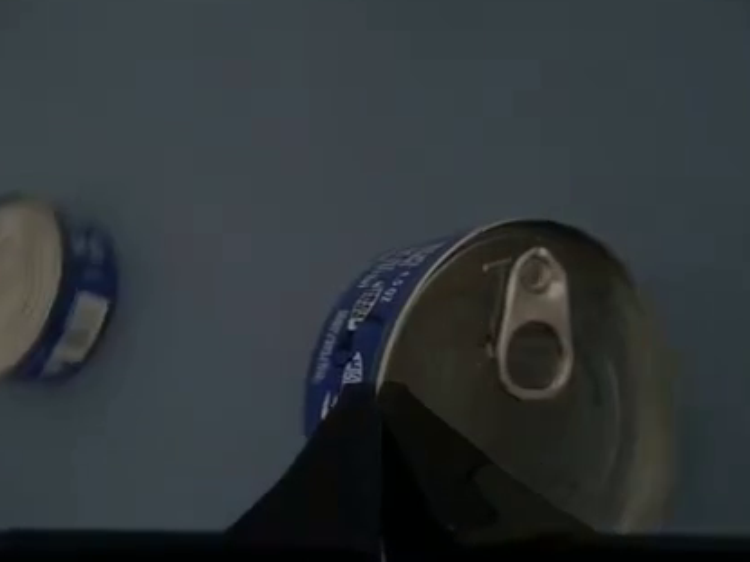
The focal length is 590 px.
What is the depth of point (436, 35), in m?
0.223
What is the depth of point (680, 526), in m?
0.154
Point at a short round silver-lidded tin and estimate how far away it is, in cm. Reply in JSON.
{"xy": [26, 288], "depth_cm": 24.8}
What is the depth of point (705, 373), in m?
0.159
